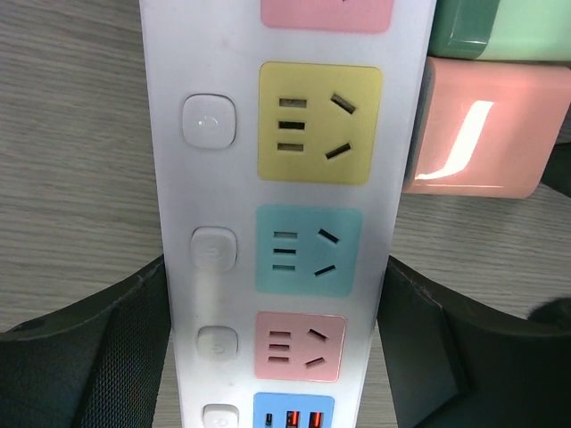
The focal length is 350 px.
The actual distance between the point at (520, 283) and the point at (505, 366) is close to 16.3 centimeters.
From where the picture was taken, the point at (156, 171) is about 10.7 centimeters away.
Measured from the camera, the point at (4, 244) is 13.7 centimeters away.
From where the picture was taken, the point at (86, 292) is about 15.2 centimeters away.
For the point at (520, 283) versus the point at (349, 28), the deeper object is the point at (520, 283).
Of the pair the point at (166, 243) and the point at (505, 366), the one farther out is the point at (166, 243).
